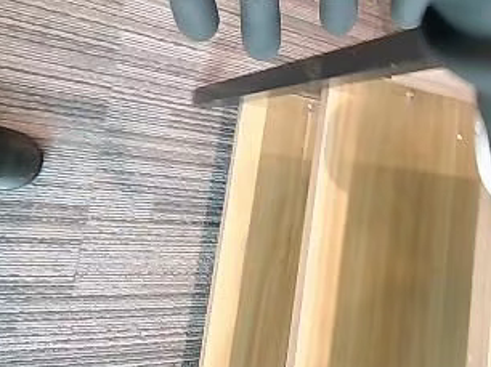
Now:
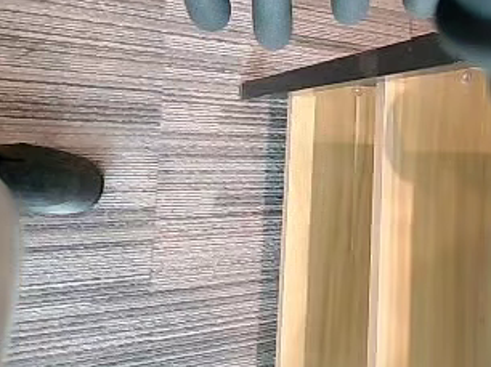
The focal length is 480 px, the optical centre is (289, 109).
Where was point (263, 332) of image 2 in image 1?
[190, 350]
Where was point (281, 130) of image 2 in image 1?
[230, 140]
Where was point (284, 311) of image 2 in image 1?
[212, 322]
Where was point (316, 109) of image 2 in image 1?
[267, 119]
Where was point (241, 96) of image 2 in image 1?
[193, 102]
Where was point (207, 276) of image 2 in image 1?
[136, 284]
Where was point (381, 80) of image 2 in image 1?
[325, 87]
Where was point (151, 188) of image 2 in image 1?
[87, 185]
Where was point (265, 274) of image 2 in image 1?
[198, 288]
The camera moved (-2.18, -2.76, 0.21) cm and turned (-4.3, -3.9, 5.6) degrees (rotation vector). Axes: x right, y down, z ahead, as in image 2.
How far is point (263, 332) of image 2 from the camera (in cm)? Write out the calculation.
In image 1: (190, 350)
Lens distortion: small
Without the rotation = (190, 350) rotated by (4.3, 3.9, -5.6) degrees = (247, 311)
Parallax in y = 311 - 332 = -21 px
Pixels from centre = 311 - 109 = 202 px
Depth = (focal length * move down - pixels from centre * move ahead) / parallax = (480 * (-2.76) - 202 * 0.21) / (-21) = (-1324.8 - 42.42) / (-21) = -1367.22 / (-21) = 65.1 cm
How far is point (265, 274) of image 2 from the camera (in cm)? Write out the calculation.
In image 1: (198, 288)
Lens distortion: small
Without the rotation = (198, 288) rotated by (4.3, 3.9, -5.6) degrees = (249, 253)
Parallax in y = 253 - 274 = -21 px
Pixels from centre = 253 - 109 = 144 px
Depth = (focal length * move down - pixels from centre * move ahead) / parallax = (480 * (-2.76) - 144 * 0.21) / (-21) = (-1324.8 - 30.24) / (-21) = -1355.04 / (-21) = 64.5 cm
